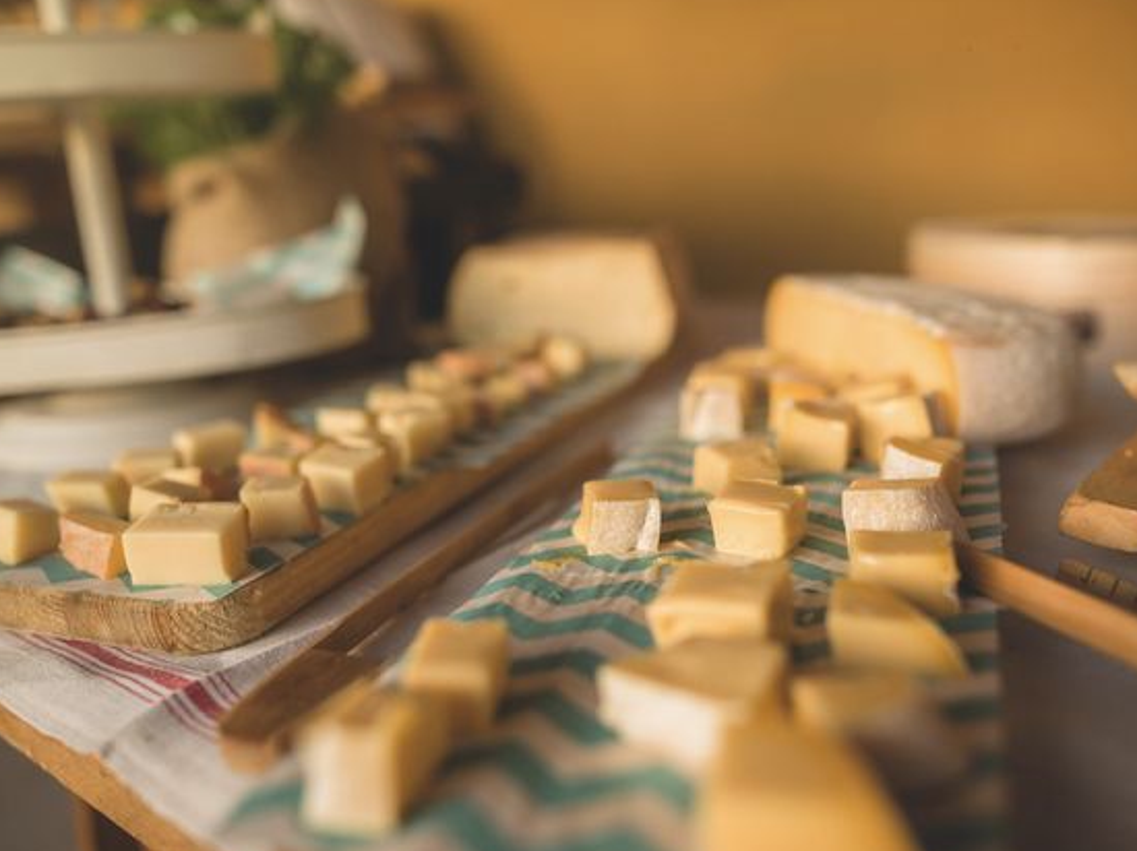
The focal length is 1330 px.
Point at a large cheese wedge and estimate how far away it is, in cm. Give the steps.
Position in the image: (931, 348)
Opposite edges: (765, 302), (1071, 389)
Apparent span = sqrt((1071 - 765)**2 + (389 - 302)**2) = 318 px
True span ~ 11.0 cm
Depth = focal length * true span / apparent span = 1330 * 11.0 / 318 = 46.0 cm
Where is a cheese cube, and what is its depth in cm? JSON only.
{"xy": [809, 833], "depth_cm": 21.9}
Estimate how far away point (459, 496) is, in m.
0.443
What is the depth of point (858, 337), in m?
0.511
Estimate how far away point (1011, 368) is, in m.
0.443
